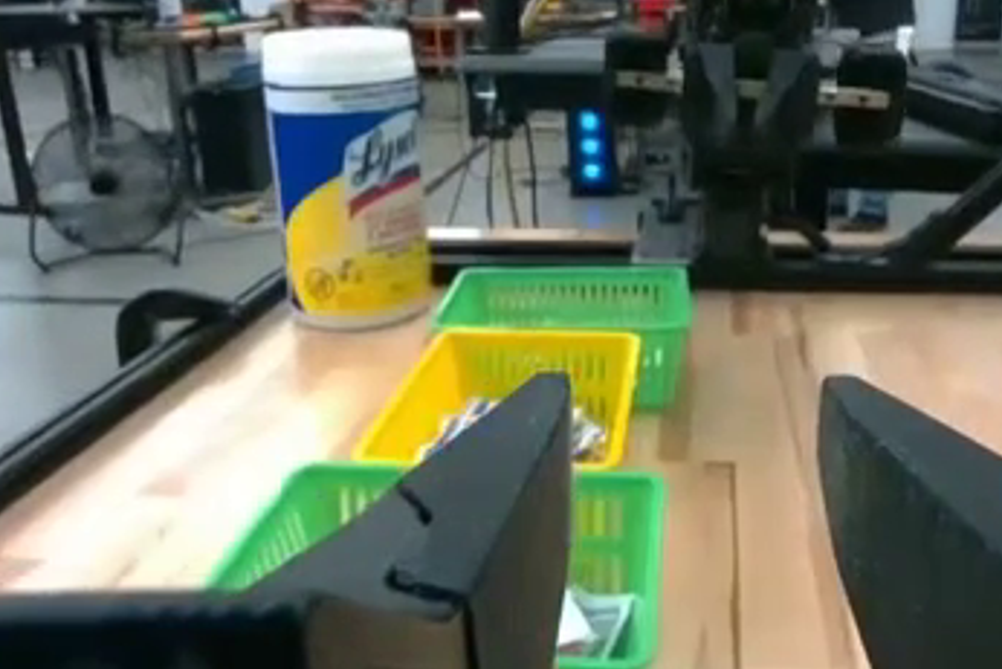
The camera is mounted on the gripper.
Given the fan and the yellow bin, the farther one from the lens is the fan.
The fan is roughly 2ft across.
